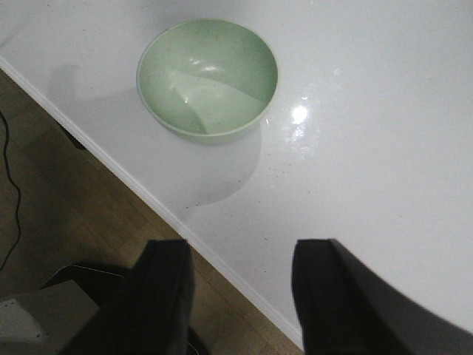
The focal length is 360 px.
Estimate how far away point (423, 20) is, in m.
0.47
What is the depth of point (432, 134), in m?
0.40
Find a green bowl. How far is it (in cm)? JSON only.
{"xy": [208, 74], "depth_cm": 41.3}
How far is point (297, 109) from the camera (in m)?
0.41
